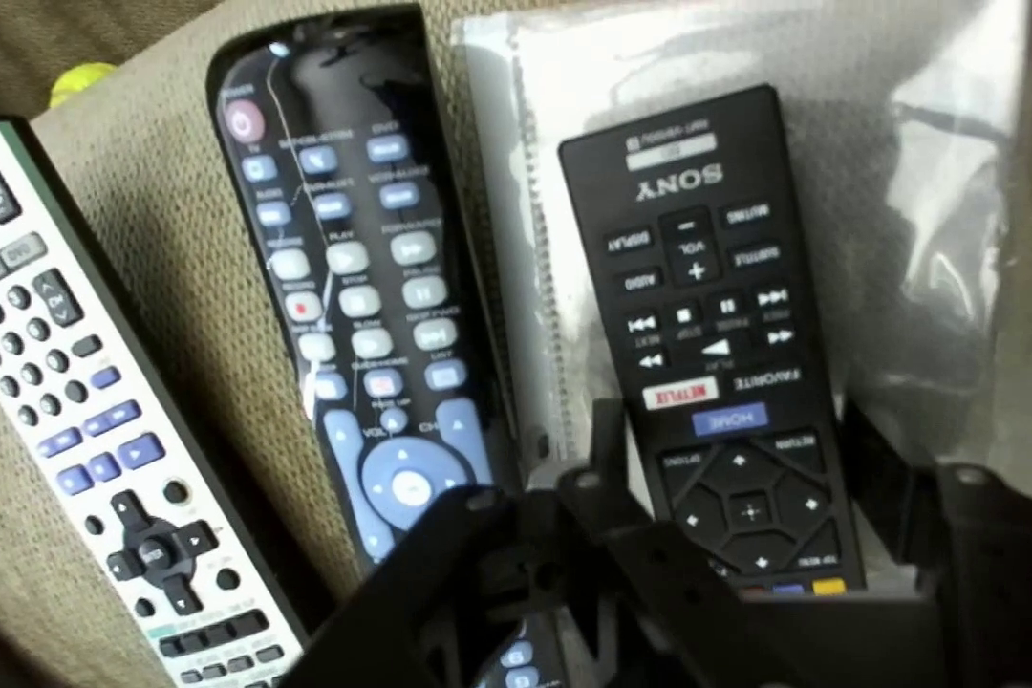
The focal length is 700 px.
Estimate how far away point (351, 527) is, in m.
0.174
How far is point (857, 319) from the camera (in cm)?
15.9
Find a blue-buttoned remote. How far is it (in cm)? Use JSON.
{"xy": [378, 278], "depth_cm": 14.8}
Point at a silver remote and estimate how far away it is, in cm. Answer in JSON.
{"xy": [116, 445], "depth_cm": 18.5}
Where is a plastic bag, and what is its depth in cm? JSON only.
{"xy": [904, 211], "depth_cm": 15.1}
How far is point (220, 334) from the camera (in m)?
0.197
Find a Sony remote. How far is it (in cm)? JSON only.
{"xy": [703, 288], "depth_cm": 14.8}
